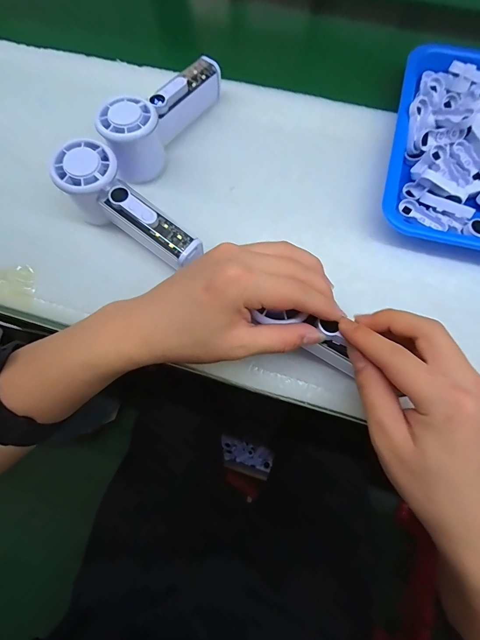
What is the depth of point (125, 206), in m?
0.272
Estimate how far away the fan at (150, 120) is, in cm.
33.9
